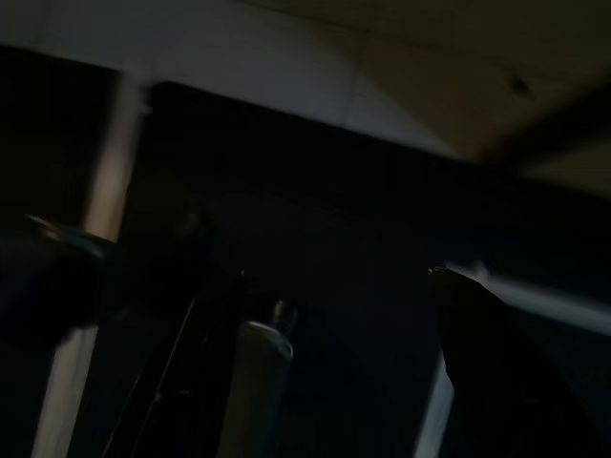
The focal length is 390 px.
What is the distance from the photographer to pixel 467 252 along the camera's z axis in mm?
647

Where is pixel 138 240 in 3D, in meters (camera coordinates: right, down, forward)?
(-0.293, 0.031, 0.678)

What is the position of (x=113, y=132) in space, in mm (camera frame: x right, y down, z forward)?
(-341, -162, 682)

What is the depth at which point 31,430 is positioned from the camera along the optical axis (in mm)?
702

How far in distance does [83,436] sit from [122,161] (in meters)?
0.500

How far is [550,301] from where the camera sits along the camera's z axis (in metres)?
0.633

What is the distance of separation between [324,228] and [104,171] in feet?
1.311

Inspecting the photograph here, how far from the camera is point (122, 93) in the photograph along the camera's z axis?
0.688m

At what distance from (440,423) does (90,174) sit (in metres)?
0.745

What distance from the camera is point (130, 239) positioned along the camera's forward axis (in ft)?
2.223

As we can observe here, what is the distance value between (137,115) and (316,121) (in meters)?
0.315

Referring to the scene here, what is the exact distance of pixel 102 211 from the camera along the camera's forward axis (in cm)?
68.1

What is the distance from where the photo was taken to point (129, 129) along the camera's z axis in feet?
2.232

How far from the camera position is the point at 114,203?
26.76 inches

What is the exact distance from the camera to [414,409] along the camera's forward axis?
65.7 cm

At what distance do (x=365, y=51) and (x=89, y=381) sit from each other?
766 millimetres

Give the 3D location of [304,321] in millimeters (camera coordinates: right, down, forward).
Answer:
(-3, 167, 660)
